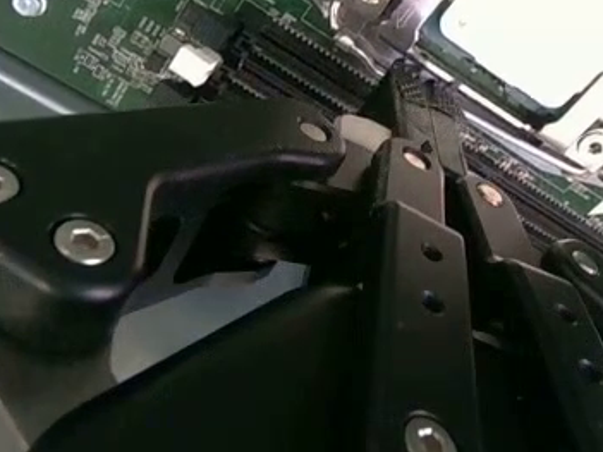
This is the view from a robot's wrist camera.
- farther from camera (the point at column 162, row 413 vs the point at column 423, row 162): point at column 423, row 162
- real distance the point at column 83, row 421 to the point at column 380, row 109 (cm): 10.1
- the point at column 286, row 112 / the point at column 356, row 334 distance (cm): 4.3
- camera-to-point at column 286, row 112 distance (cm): 11.0
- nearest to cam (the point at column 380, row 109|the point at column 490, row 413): point at column 490, row 413
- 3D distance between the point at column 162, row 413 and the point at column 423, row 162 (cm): 7.1
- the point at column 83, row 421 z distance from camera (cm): 6.2
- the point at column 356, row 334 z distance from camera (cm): 8.1
